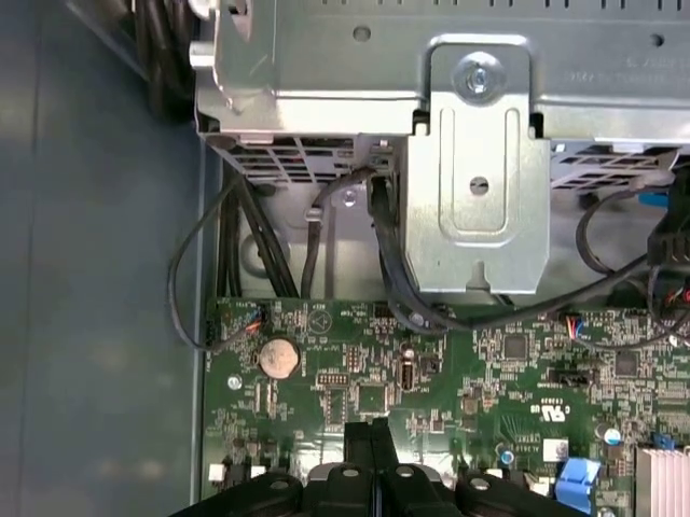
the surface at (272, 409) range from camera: 22.4 cm
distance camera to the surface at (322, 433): 22.3 cm
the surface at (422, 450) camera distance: 22.1 cm
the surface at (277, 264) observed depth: 23.6 cm
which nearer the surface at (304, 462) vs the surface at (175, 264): the surface at (175, 264)
